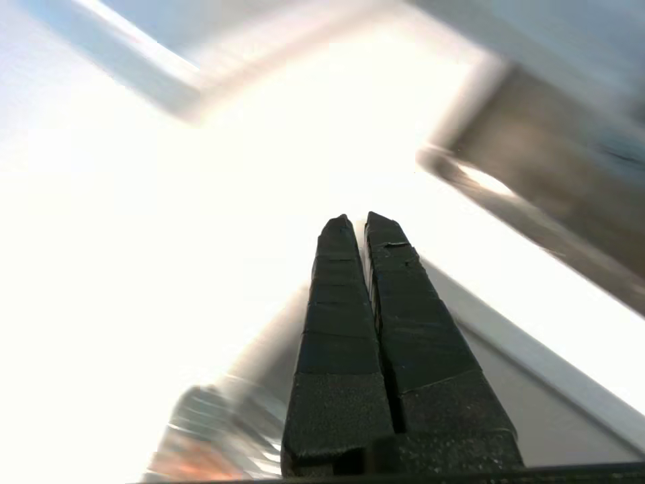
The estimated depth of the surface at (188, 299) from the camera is 11.5 in.
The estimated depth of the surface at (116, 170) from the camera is 13.1 in.
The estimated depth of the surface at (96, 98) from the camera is 14.4 in.
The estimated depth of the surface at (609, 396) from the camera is 14.9 in.
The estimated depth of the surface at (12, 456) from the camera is 8.6 in.
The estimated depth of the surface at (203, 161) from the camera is 14.2 in.
